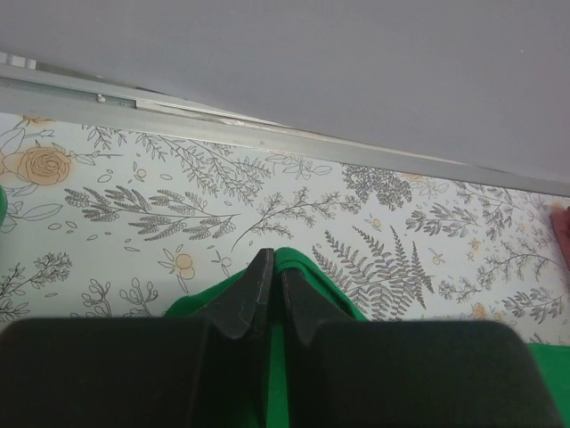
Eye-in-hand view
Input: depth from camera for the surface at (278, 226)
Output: ~27.1 cm
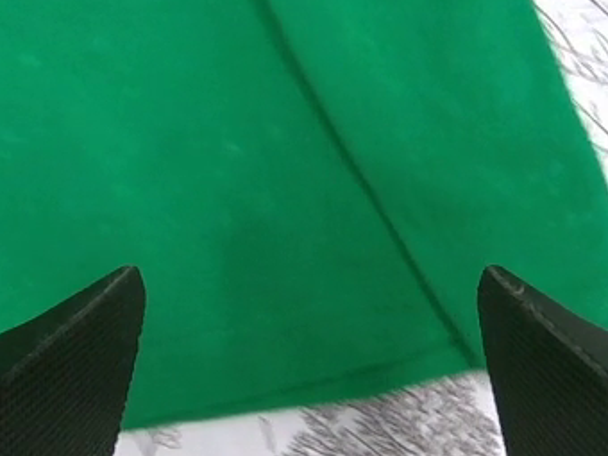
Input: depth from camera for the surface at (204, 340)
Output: ~19.5 cm
